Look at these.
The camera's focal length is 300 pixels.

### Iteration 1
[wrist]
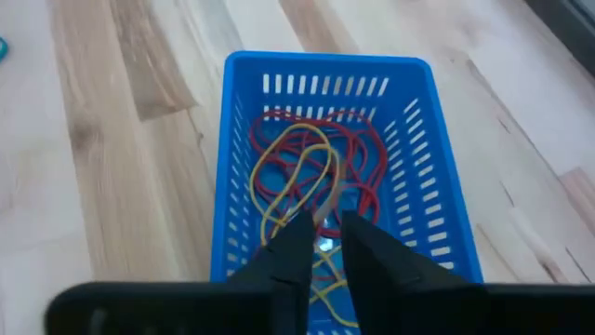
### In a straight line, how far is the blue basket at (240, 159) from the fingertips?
It's 7.0 centimetres.


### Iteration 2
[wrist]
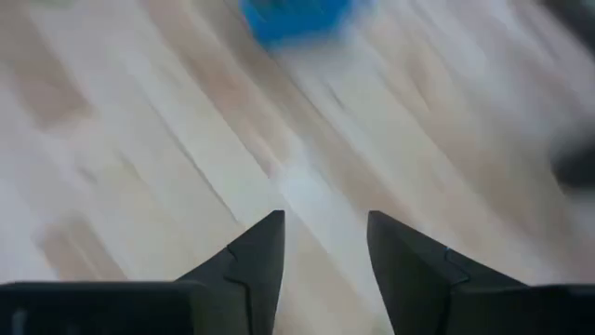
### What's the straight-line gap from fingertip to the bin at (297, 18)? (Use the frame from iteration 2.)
That's about 21.2 centimetres.

